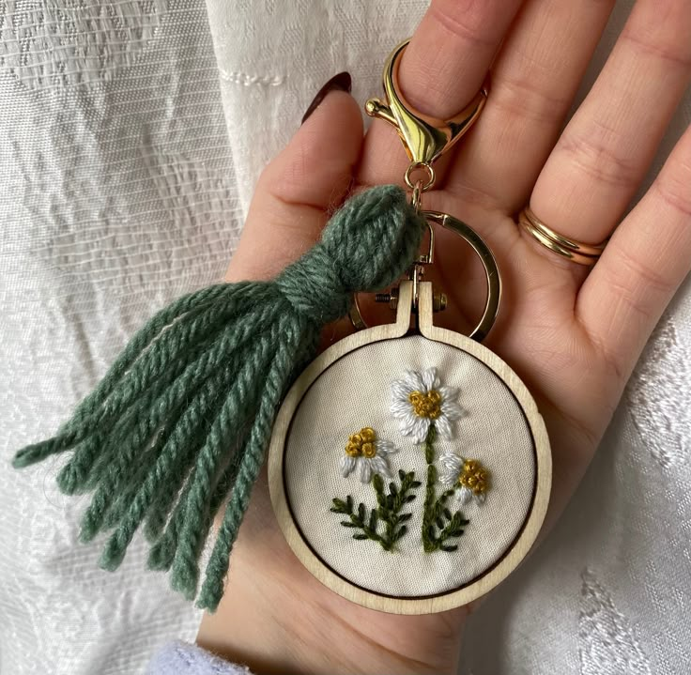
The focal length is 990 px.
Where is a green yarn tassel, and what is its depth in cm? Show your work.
Position in the image: (216, 396)
Endpoints: (88, 539), (392, 186)
Size in the image = sqrt((392 - 88)^2 + (539 - 186)^2) = 466 px
True size: about 9.2 cm
Depth = focal length * true size / size in the image = 990 * 9.2 / 466 = 19.5 cm
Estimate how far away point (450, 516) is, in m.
0.197
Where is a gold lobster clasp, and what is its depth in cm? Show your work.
Position in the image: (416, 123)
Endpoints: (384, 89), (457, 140)
Size in the image = sqrt((457 - 384)^2 + (140 - 89)^2) = 89 px
True size: about 1.9 cm
Depth = focal length * true size / size in the image = 990 * 1.9 / 89 = 21.1 cm
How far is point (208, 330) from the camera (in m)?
0.198
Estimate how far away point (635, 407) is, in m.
0.219
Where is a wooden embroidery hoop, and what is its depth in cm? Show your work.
Position in the image: (514, 389)
Endpoints: (404, 282), (421, 611)
Size in the image = sqrt((421 - 404)^2 + (611 - 282)^2) = 329 px
True size: about 6.6 cm
Depth = focal length * true size / size in the image = 990 * 6.6 / 329 = 19.9 cm
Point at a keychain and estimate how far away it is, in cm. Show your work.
Position in the image: (342, 432)
Endpoints: (60, 488), (501, 361)
Size in the image = sqrt((501 - 60)^2 + (488 - 361)^2) = 459 px
True size: about 9.1 cm
Depth = focal length * true size / size in the image = 990 * 9.1 / 459 = 19.6 cm
